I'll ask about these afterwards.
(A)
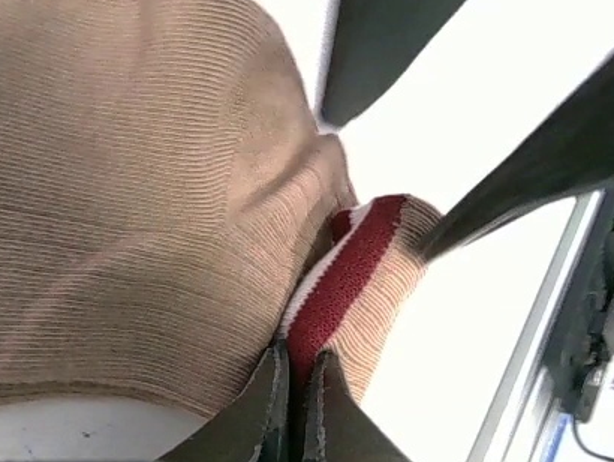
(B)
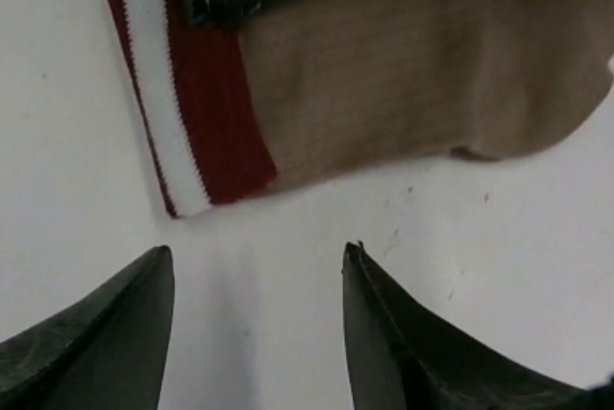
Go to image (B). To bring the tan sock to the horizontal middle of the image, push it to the left.
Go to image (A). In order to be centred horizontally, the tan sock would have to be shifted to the right.
